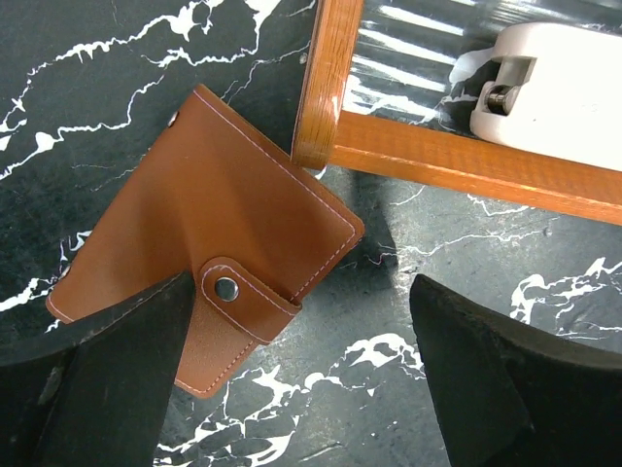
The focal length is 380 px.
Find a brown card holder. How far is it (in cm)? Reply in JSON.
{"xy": [217, 204], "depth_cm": 13.7}
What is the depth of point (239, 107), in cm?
14.4
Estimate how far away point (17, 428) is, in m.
0.06
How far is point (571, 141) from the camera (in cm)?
12.3
